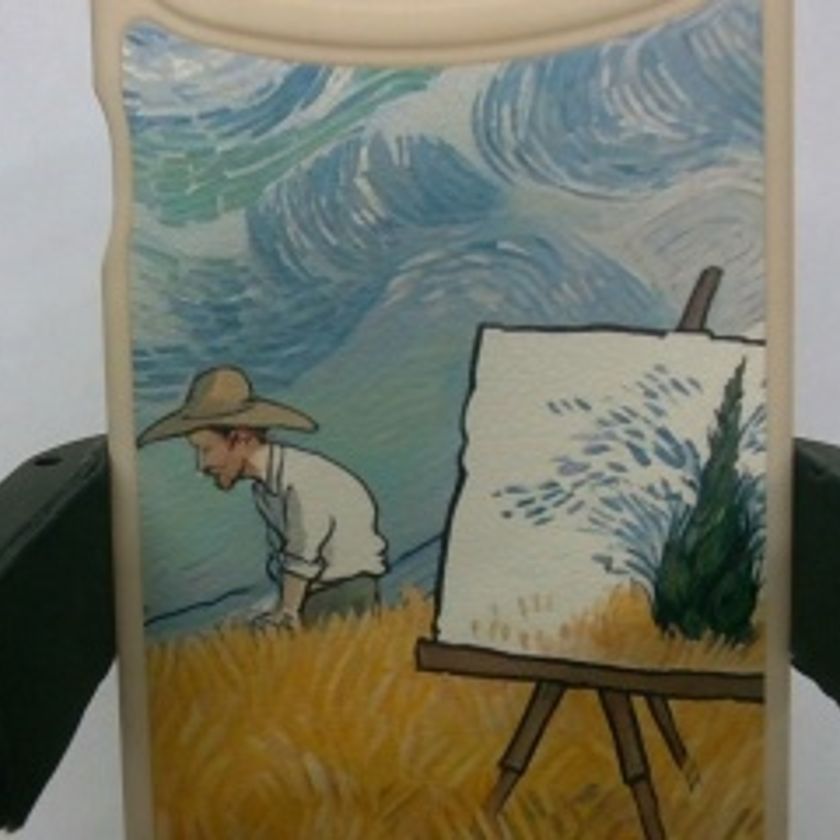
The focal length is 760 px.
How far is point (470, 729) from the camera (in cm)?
7.9
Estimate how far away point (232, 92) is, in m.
0.079
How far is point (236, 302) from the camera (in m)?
0.079
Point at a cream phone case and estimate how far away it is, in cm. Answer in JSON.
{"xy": [446, 274], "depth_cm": 7.8}
